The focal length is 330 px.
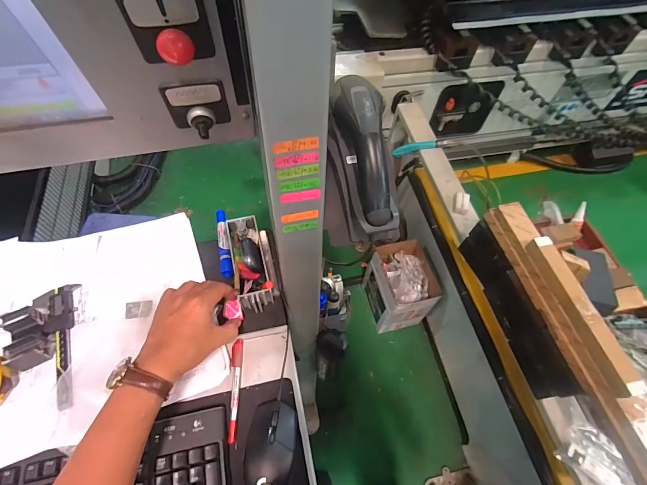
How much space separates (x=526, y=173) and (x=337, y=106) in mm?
2451

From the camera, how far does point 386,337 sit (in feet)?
5.23

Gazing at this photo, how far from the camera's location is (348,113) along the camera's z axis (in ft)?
1.26

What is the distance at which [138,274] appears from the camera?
1.793 ft

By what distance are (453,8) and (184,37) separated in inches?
52.88

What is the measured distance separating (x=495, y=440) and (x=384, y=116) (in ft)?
4.47

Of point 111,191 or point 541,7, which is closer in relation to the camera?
point 541,7

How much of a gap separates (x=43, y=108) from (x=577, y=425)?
1.08 meters

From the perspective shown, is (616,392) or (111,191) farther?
(111,191)

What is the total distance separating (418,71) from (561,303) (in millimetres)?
1136

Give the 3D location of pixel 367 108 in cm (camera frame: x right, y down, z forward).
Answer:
(5.0, -15.4, 38.5)

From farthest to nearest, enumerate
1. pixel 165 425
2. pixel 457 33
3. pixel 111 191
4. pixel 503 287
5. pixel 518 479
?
pixel 111 191
pixel 457 33
pixel 518 479
pixel 503 287
pixel 165 425

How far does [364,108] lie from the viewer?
0.39 m

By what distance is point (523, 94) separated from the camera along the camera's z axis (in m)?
1.65

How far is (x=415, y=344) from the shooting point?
1.62 meters

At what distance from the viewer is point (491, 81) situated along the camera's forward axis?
1.53m

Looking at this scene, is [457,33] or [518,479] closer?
[518,479]

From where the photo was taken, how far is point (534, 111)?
1789 mm

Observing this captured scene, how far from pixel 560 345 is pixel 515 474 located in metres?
0.67

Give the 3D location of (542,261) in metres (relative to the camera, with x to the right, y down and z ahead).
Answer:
(0.480, 0.042, 0.735)

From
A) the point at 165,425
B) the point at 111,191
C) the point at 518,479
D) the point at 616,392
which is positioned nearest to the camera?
the point at 165,425

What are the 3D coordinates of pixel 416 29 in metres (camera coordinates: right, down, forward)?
(0.400, -0.914, 1.433)

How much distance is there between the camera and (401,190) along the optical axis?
1.64 meters
